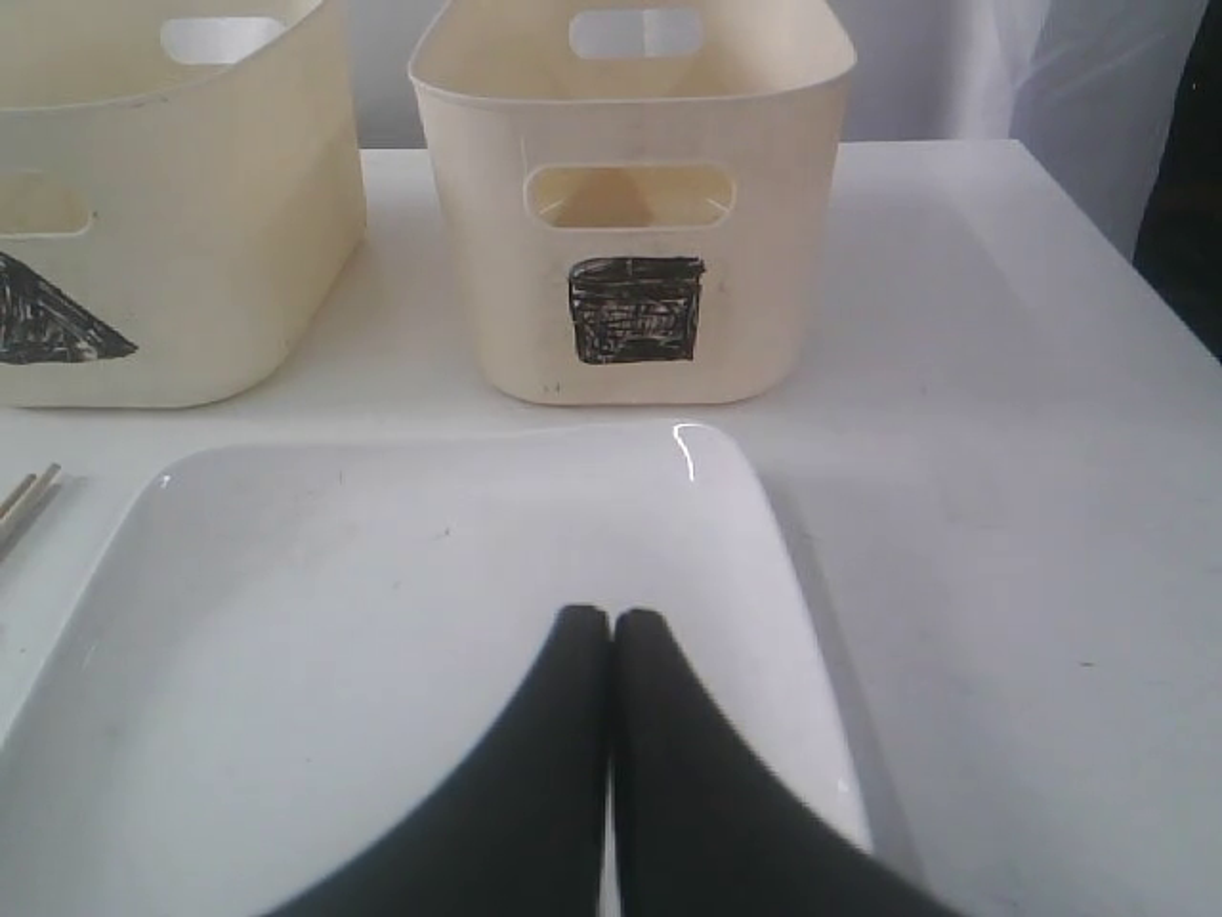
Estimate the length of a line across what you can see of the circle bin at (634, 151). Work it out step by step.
True size ≈ 15.3 cm
Edges: (442, 202), (825, 202)
Size in pixels = 825 − 442 = 383 px
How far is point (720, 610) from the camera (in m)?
0.340
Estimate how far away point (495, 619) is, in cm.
34.2
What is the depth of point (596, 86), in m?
0.565
